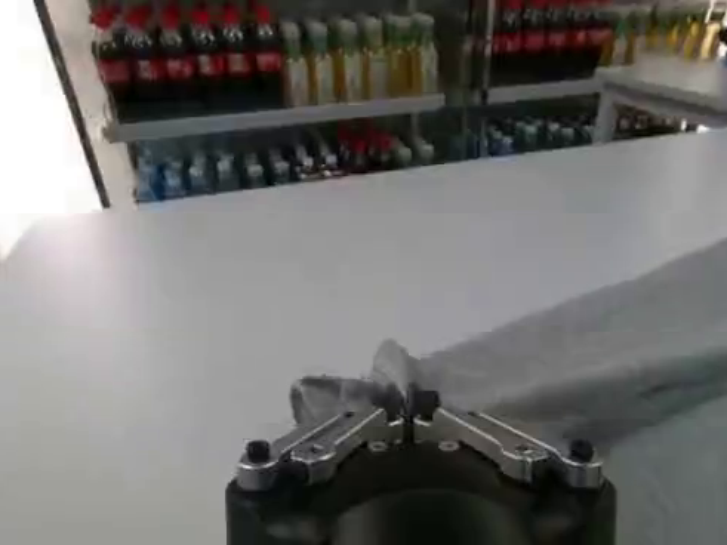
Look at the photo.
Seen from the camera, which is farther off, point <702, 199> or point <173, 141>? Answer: point <173, 141>
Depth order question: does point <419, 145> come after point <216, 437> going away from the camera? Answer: yes
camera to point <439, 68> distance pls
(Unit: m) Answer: 1.38 meters
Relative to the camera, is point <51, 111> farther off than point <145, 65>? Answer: yes
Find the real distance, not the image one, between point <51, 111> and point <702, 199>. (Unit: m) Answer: 1.93 meters
